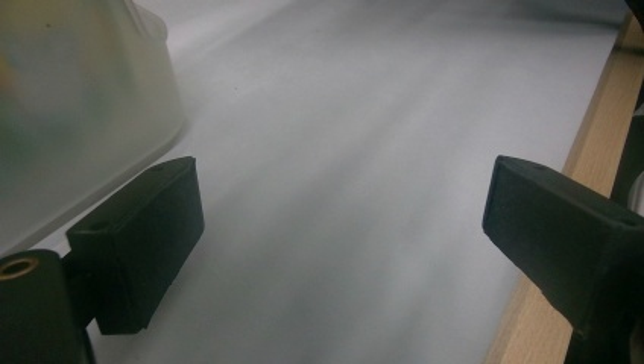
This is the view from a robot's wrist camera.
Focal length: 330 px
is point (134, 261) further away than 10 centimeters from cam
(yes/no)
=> No
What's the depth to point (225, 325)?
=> 11.5 centimeters
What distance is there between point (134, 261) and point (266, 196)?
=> 8.1 centimeters
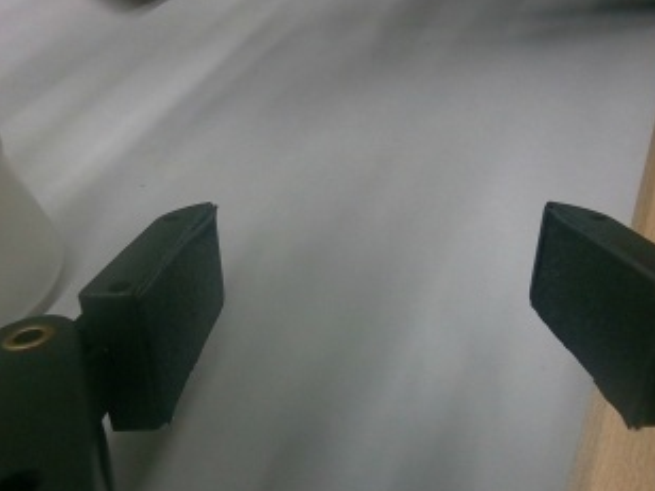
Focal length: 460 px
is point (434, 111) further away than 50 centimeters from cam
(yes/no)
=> No
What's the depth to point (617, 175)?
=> 17.2 centimeters
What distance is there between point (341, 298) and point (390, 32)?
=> 15.7 centimeters
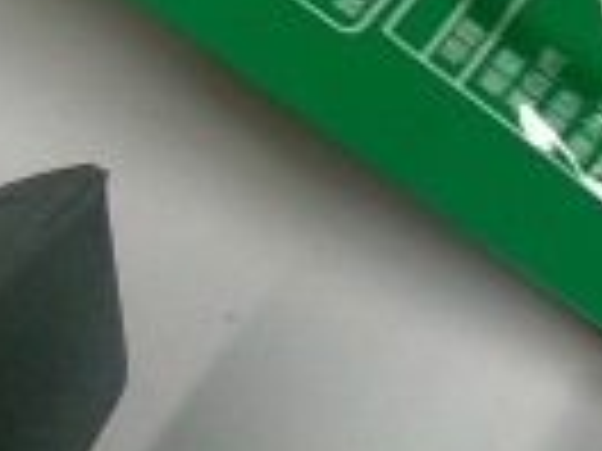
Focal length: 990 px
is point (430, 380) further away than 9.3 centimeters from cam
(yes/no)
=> Yes
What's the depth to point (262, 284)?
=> 12.6 centimeters
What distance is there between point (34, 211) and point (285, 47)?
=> 4.8 centimeters
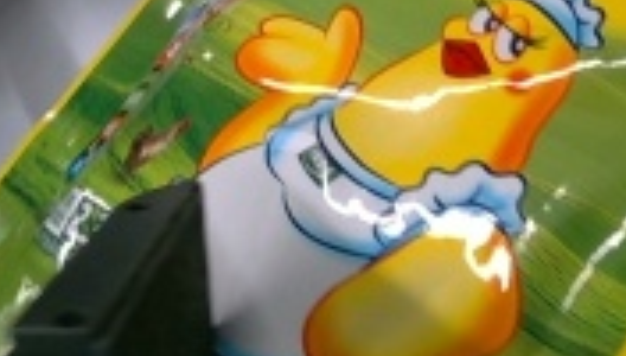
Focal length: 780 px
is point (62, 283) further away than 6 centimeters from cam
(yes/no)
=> Yes
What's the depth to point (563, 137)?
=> 11.2 centimeters
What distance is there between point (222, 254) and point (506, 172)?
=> 4.4 centimeters
